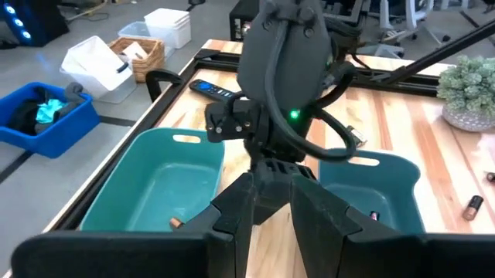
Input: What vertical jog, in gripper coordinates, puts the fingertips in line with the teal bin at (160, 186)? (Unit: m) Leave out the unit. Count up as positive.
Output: -0.163
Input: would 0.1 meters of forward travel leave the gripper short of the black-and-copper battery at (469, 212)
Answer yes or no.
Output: yes
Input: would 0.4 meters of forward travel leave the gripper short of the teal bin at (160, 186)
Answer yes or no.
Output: no
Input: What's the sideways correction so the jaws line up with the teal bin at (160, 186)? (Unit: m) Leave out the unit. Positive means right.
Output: -0.164
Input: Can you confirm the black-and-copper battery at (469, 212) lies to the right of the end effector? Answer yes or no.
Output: yes
